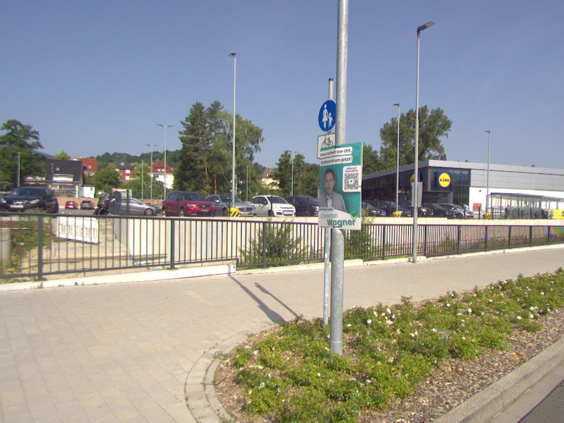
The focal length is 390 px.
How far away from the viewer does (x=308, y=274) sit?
32.4 ft

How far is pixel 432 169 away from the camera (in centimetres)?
4772

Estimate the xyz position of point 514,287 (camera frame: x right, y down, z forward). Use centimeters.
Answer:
(492, 155, 804)

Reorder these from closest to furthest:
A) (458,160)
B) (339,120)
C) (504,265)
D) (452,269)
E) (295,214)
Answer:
(339,120) < (452,269) < (504,265) < (295,214) < (458,160)

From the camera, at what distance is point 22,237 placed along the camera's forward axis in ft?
51.2

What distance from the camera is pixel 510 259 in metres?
15.1

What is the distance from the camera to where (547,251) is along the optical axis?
61.5 ft

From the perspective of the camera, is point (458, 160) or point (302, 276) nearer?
point (302, 276)

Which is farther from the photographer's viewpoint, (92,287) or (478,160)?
(478,160)

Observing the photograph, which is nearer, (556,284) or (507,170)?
(556,284)

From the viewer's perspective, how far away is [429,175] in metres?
47.8

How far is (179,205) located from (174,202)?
281cm

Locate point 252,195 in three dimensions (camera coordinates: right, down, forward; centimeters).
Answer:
(-151, -79, 2013)

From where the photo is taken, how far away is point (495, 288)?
8268 millimetres

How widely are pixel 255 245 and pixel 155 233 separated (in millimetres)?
4433

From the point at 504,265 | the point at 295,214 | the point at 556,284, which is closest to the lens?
the point at 556,284

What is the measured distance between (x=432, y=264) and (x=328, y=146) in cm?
1004

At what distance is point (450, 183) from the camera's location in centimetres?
4815

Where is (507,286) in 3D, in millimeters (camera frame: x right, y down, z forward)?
(5030, 1612, 8490)

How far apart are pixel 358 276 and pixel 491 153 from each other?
32543 mm

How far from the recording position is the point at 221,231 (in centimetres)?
1897

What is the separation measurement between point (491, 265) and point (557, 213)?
124 ft

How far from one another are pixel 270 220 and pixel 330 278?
214cm
